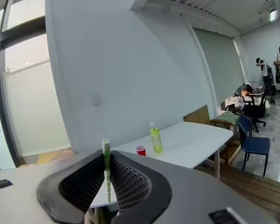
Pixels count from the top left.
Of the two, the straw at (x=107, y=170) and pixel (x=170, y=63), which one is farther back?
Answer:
pixel (x=170, y=63)
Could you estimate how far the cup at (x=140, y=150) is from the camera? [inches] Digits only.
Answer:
28.0
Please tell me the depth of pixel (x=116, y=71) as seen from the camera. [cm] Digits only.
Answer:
105.2
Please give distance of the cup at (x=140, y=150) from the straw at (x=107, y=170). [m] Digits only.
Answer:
0.639
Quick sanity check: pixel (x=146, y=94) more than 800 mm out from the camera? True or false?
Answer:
true
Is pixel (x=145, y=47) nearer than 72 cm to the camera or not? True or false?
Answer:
false
